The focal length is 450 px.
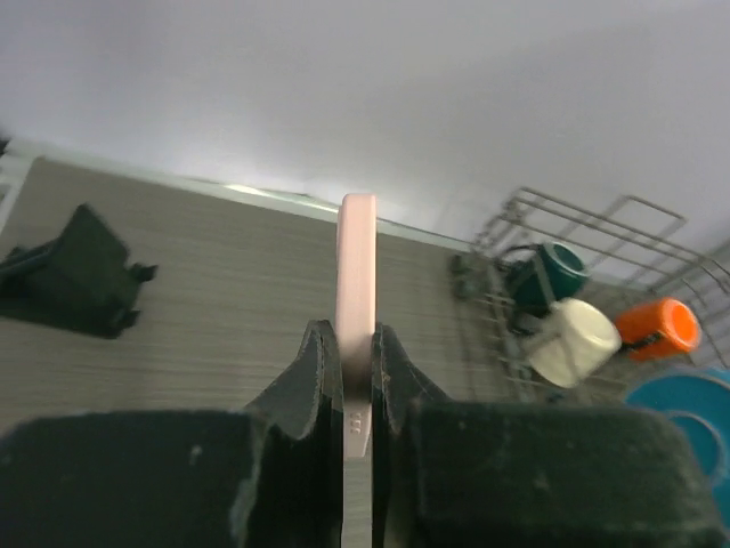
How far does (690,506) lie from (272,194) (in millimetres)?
655

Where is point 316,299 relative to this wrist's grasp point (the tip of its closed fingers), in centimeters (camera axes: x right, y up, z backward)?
(-5.9, -1.1, -41.3)

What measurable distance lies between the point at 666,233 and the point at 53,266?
957mm

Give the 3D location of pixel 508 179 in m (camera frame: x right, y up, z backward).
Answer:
(0.217, 0.147, -0.683)

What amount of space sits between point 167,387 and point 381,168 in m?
0.401

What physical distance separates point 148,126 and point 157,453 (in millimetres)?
602

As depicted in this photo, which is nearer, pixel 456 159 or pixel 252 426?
pixel 252 426

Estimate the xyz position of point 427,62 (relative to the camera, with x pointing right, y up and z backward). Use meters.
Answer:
(0.070, 0.246, -0.513)

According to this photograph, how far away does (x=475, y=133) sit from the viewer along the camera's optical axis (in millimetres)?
604

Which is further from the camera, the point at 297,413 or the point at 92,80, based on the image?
the point at 92,80

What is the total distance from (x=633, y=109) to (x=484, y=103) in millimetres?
211

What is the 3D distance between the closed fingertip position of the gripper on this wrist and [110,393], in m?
0.353

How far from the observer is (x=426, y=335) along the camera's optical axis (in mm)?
608

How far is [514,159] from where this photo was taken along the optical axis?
65.0 centimetres

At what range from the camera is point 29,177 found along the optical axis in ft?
1.597

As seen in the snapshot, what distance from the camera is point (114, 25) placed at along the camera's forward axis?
44.7 centimetres

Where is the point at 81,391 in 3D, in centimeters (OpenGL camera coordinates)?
(-25.3, -10.2, -39.4)

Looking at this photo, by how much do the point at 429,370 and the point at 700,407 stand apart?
29.9 cm

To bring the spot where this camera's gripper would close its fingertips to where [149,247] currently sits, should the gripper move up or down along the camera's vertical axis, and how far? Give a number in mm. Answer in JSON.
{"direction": "up", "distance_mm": 51}

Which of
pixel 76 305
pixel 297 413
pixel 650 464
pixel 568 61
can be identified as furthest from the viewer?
pixel 568 61

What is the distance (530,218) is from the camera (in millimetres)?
713

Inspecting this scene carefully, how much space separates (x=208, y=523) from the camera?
0.029m

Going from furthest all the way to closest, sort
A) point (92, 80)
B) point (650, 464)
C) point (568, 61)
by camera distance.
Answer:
point (568, 61) → point (92, 80) → point (650, 464)

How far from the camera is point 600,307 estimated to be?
0.800 metres

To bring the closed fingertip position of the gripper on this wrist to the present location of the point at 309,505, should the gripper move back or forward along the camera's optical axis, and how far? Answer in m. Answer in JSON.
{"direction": "back", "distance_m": 0.089}

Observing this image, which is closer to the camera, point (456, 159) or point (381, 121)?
point (381, 121)

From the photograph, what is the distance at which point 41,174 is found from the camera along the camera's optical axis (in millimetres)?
496
